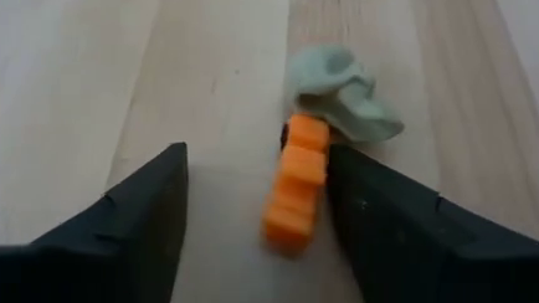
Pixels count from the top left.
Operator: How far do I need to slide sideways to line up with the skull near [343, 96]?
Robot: Right by 0.020 metres.
